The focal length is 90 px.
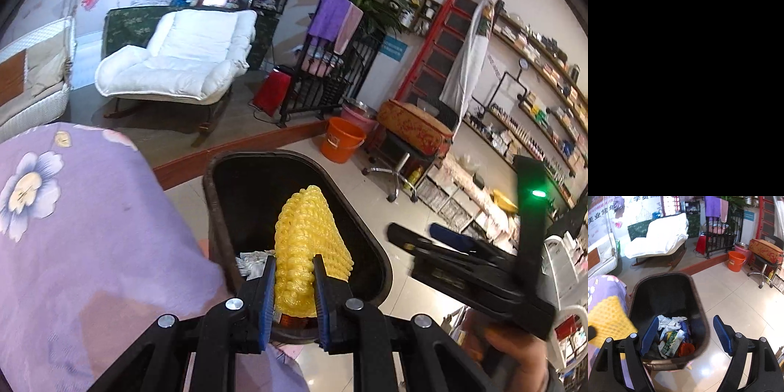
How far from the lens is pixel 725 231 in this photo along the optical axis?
3.879 feet

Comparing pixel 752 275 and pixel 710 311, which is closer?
pixel 710 311

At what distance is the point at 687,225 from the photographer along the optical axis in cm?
129.0

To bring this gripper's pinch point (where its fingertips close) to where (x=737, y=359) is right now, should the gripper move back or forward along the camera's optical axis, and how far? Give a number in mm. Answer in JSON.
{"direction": "back", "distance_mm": 85}

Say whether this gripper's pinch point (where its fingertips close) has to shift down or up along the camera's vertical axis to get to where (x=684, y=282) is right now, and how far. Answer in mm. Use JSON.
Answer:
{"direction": "up", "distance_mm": 77}

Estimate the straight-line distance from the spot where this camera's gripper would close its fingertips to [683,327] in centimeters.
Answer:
33.3

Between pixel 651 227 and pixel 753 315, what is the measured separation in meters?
2.114

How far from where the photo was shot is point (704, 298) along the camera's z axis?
3.267 feet

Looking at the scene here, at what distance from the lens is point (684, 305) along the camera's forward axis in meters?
0.422

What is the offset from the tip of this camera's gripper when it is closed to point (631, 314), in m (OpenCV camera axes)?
(-0.154, 0.020, 0.096)

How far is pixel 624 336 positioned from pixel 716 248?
1591 mm

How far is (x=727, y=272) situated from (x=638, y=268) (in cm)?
136.7

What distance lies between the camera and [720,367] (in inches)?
20.35

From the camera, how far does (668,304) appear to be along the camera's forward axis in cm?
43.2

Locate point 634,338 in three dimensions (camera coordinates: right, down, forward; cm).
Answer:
(-4.4, 3.9, 6.5)

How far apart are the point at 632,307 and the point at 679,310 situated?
25.8 centimetres

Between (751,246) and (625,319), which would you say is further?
(751,246)

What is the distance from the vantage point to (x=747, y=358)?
509mm

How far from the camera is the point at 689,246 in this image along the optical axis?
1.719m

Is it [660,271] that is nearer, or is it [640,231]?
[660,271]

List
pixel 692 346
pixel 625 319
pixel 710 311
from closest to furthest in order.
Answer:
pixel 625 319, pixel 692 346, pixel 710 311

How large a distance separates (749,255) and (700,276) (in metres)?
1.026

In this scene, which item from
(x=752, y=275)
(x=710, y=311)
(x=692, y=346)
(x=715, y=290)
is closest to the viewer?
(x=692, y=346)

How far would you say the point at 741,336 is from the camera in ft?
0.215

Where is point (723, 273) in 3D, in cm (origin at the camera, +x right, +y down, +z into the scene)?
(54.3, -29.3, 126.8)

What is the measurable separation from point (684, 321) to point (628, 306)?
0.933 ft

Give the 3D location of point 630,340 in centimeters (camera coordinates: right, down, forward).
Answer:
(-4.7, 4.0, 6.2)
